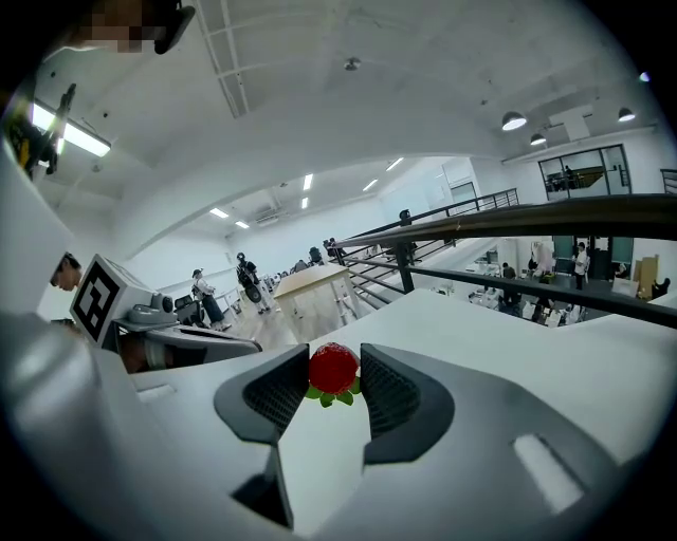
* **pixel [244, 234] depth:** 4.96 meters
* **pixel [377, 126] depth from viewpoint:** 2.16 meters
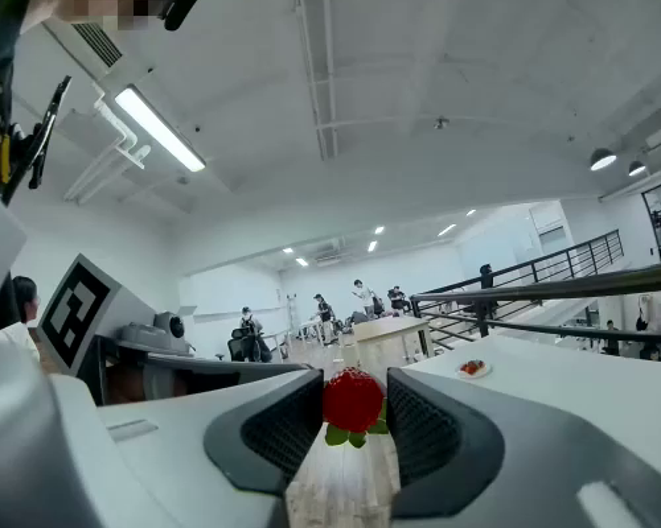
* **pixel [399, 199] depth:** 2.86 meters
* **pixel [446, 271] depth from viewpoint:** 5.43 meters
